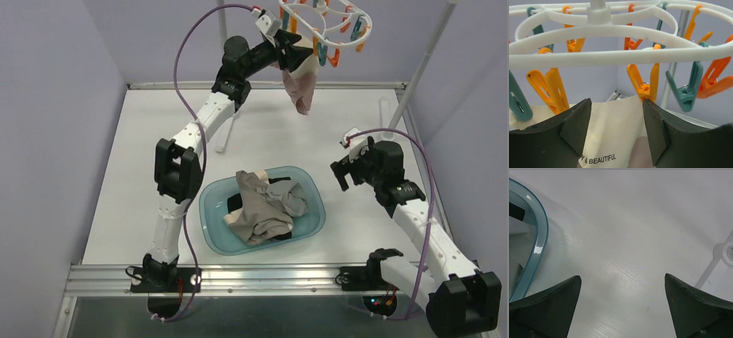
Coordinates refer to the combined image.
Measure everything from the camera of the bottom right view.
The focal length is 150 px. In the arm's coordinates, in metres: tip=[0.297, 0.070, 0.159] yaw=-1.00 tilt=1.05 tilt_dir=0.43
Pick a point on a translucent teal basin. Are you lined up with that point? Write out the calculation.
Translucent teal basin: at (538, 241)
Where the gripper would land if lowered straight down: (608, 280)
Error right in the image ≈ -0.101 m
Error up in the image ≈ 0.050 m
Image right, in the arm's axes = (cos(yaw), sin(yaw)) = (cos(-1.00), sin(-1.00)) = (0.540, -0.841)
Image up, in the arm's axes = (-sin(yaw), cos(yaw)) = (0.841, 0.540)
Move = error right × image right + error up × image up = -0.101 × (0.540, -0.841) + 0.050 × (0.841, 0.540) = (-0.012, 0.112) m
Target = tip + move = (0.297, 0.070) + (-0.012, 0.112) = (0.285, 0.182) m
Distance to move = √((-0.012)² + 0.112²) = 0.113 m
Lined up (within 0.02 m)? 0.113 ≥ 0.02, so no
